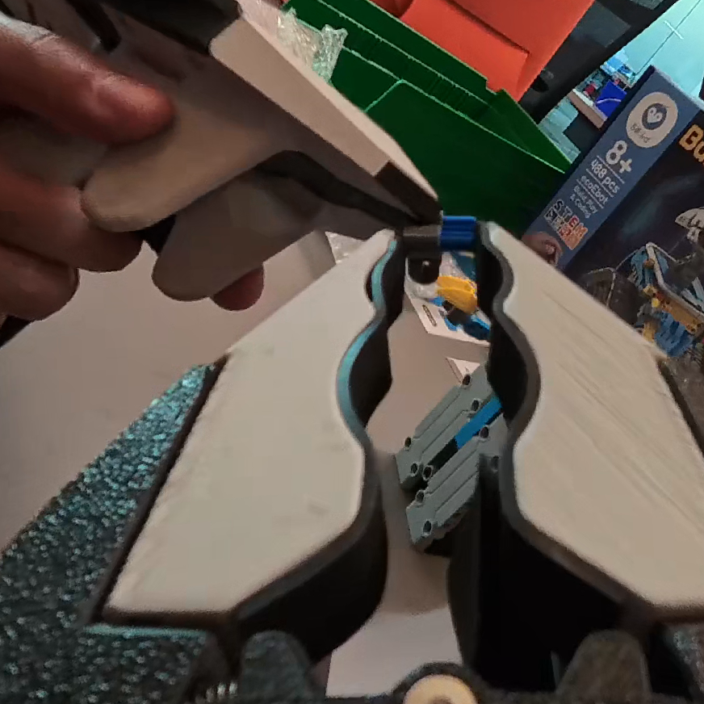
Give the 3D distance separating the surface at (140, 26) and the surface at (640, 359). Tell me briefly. Roughly 141 millimetres in a straight line.
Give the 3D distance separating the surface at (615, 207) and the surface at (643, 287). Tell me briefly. Roughly 75 millimetres in a straight line.
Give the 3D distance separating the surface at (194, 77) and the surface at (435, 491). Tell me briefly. Roughly 204 millimetres in a straight line.
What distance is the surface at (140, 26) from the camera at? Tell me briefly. 160 millimetres, roughly.
